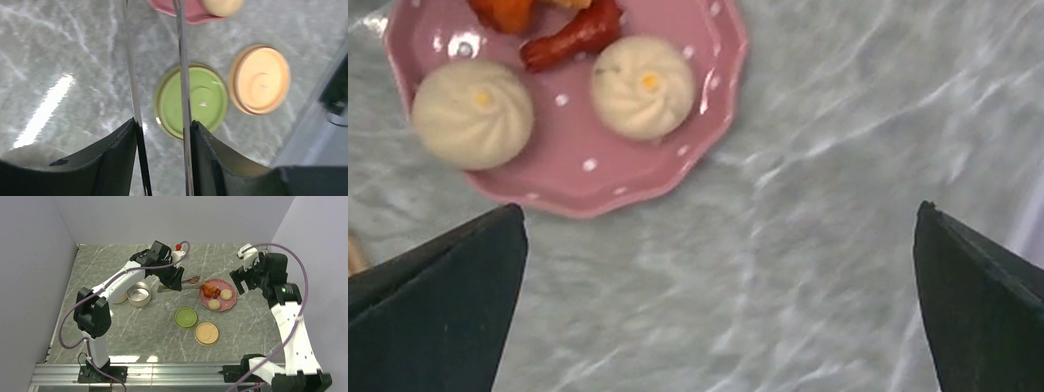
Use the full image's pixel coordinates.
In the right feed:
Fingertips: closer than 8.2 in to the pink dotted plate at (692, 4)?
[A] No [B] Yes
=> A
